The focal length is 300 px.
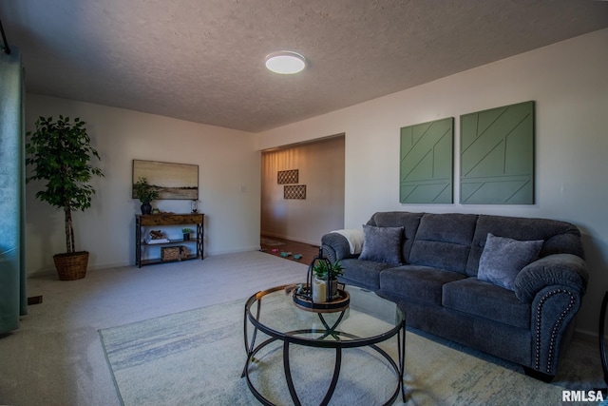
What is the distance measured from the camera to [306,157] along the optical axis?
289 inches

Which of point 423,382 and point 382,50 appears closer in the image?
point 423,382

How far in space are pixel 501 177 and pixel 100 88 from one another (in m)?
4.72

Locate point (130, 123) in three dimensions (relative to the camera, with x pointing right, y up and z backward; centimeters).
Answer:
(-276, 127, -473)

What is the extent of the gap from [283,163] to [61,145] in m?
4.98

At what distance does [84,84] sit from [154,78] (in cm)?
101

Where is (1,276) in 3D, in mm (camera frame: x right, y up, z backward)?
(-2311, -559, -2268)

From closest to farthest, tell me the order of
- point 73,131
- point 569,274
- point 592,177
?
1. point 569,274
2. point 592,177
3. point 73,131

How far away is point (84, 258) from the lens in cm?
394

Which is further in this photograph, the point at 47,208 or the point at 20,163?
the point at 47,208

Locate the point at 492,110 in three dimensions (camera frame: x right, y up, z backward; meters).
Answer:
(1.86, 0.91, -2.94)

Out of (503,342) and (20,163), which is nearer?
(503,342)

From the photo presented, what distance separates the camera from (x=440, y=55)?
9.18 ft

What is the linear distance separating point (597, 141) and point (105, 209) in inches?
231

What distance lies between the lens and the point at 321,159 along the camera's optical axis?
274 inches

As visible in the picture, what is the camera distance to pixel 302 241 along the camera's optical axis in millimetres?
7441

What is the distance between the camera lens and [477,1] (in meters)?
2.03

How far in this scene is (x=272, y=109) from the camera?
4.52m

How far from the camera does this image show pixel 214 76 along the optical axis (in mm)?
3293

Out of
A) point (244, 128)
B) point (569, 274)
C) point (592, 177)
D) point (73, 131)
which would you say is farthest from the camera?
point (244, 128)

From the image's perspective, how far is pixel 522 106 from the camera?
274 centimetres

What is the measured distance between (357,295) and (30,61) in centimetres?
389

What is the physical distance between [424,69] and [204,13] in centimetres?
219
